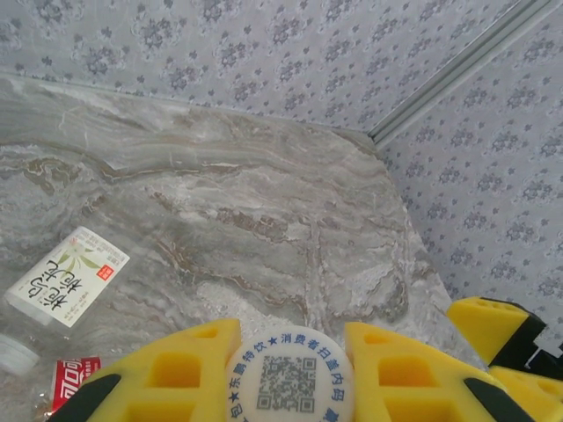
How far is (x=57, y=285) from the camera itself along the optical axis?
0.298 metres

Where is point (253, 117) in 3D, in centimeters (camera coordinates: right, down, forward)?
(-5.9, -17.4, 64.0)

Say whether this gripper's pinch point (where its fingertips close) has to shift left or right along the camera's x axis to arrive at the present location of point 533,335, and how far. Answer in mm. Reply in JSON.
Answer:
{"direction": "right", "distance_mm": 209}

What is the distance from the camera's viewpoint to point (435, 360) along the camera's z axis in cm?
6.9

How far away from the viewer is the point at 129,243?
0.402 metres

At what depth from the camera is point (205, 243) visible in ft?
1.503

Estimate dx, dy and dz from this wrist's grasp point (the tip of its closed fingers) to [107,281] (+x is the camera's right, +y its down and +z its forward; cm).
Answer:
(-16.8, 3.1, 22.8)

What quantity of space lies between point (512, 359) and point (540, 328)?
0.036 metres

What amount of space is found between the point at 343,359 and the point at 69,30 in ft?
1.634

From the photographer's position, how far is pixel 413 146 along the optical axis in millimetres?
846

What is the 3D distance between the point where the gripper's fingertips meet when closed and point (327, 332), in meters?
0.435

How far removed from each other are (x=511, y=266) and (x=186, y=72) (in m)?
0.710

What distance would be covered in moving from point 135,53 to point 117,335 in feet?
1.196

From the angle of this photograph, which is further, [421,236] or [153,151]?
[421,236]

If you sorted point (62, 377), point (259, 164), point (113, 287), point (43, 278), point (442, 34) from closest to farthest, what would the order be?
point (62, 377) → point (43, 278) → point (113, 287) → point (259, 164) → point (442, 34)

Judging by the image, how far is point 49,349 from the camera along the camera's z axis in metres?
0.313

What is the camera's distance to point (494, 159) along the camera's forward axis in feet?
2.322

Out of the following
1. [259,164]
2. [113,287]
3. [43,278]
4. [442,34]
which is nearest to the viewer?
[43,278]

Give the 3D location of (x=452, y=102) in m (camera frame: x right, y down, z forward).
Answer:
(0.374, -0.245, 0.768)

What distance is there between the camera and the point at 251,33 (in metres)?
0.503

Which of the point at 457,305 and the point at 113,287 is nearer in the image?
the point at 457,305

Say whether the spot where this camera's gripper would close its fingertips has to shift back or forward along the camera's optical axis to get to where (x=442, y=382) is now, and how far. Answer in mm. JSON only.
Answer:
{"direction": "back", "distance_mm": 30}

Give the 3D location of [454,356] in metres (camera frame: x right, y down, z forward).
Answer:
(0.314, 0.270, 0.637)

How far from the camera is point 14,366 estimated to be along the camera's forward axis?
0.265m

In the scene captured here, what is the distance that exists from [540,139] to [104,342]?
778 millimetres

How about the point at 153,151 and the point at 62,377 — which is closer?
the point at 62,377

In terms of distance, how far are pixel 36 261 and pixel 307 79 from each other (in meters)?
0.506
